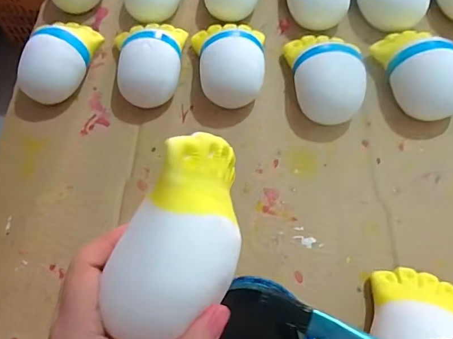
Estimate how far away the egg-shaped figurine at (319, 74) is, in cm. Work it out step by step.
Edge pixels: (324, 35), (324, 126)
True span ≈ 10.0 cm
Apparent span = 126 − 35 = 91 px
Focal length ≈ 400 px
Distance = focal length × true span / apparent span = 400 × 10.0 / 91 = 44.0 cm
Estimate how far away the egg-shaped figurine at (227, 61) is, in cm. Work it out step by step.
Edge pixels: (227, 23), (227, 109)
True span ≈ 9.8 cm
Apparent span = 109 − 23 = 86 px
Distance = focal length × true span / apparent span = 400 × 9.8 / 86 = 45.6 cm
